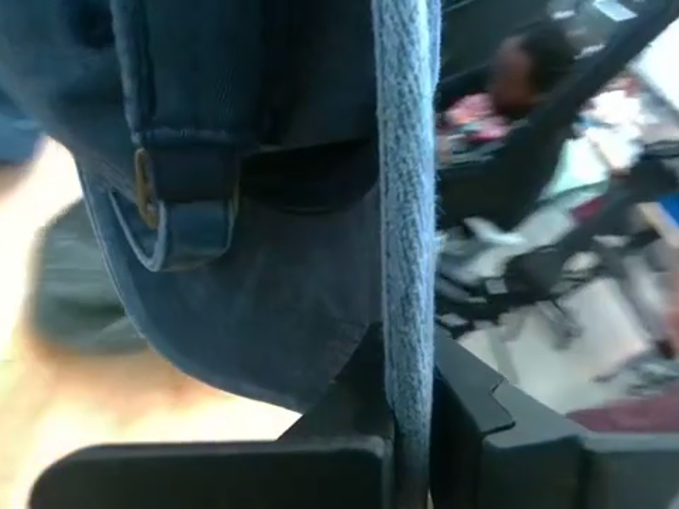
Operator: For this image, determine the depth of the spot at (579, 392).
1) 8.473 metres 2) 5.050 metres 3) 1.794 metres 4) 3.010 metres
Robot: 4)
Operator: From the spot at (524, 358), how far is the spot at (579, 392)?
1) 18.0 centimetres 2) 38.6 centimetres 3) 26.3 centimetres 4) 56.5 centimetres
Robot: 4)
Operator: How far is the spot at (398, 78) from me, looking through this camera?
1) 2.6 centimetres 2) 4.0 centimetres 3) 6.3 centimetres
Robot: 3)
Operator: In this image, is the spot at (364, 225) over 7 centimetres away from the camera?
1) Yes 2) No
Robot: 1)
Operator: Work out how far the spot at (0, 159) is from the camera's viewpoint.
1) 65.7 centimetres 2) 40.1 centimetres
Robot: 2)
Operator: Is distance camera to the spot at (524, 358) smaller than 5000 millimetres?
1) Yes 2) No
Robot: 1)
